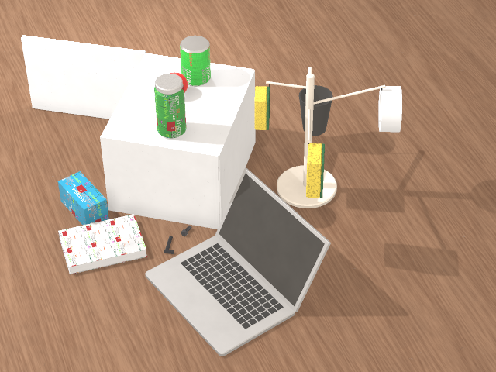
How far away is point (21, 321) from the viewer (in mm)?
2799

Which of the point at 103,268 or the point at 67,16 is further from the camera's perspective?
the point at 67,16

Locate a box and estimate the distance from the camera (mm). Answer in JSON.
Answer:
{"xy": [83, 199], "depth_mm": 2999}

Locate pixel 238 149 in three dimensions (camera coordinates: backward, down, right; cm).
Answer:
(-305.8, -9.2, -2.5)

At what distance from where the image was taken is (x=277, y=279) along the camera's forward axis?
2836 mm

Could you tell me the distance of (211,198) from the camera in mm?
2949

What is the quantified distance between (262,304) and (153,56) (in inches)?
29.67

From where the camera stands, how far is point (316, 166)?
9.035 feet

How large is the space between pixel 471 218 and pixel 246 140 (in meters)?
0.611

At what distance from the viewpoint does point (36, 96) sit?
10.965ft

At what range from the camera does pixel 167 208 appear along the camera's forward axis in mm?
3012

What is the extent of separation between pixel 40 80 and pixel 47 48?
12.0 cm

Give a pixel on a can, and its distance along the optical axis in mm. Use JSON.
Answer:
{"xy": [195, 60], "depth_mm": 2991}

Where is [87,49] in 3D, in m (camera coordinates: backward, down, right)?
(-3.189, -0.360, -0.424)

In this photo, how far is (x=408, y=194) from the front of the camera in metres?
3.107

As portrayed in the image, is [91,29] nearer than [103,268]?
No

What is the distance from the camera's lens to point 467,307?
281.9cm

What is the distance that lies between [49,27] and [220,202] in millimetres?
1033

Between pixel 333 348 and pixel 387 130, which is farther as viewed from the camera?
pixel 387 130
